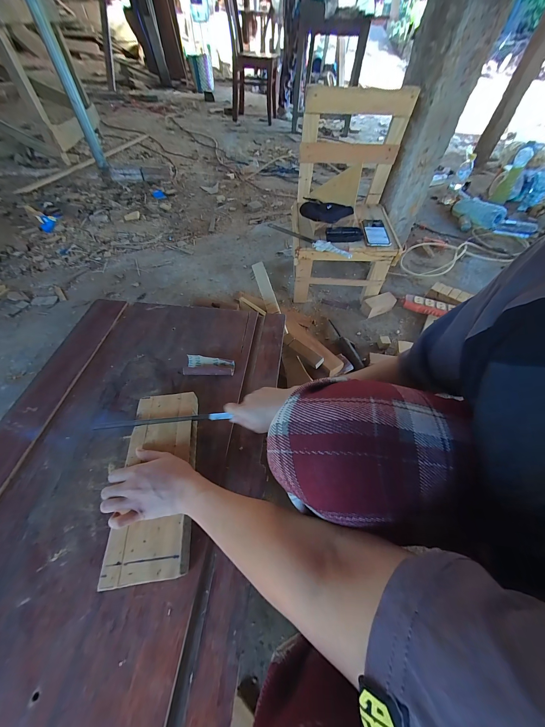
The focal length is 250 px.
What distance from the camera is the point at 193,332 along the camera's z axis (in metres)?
0.612

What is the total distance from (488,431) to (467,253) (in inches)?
52.23

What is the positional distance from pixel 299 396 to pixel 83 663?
1.420 feet

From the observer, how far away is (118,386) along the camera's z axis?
0.532 metres

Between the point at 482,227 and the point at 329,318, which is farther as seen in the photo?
the point at 482,227

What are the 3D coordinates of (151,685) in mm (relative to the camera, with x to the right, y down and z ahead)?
(-143, 383, 297)

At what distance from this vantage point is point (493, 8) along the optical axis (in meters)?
0.598

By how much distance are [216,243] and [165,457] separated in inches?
43.50

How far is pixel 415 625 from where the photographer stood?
4.58 inches

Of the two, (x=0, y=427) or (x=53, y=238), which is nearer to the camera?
(x=0, y=427)

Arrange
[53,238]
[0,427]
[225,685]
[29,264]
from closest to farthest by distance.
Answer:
1. [225,685]
2. [0,427]
3. [29,264]
4. [53,238]

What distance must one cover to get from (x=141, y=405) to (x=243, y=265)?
0.828 m

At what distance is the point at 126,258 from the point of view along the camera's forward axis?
1.135 metres

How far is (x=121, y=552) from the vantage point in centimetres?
33.8

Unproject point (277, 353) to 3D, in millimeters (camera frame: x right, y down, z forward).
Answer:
(11, -25, 593)

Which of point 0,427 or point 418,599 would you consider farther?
point 0,427

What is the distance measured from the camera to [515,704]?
0.086 meters

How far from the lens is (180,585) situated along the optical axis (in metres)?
0.349

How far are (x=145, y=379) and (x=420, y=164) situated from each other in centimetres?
106.5

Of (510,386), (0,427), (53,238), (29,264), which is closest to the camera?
(510,386)

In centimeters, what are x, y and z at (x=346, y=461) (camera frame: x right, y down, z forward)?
(5.0, 6.6, 17.0)

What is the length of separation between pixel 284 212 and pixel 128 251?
2.779ft

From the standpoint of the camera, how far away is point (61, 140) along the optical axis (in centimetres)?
178.6
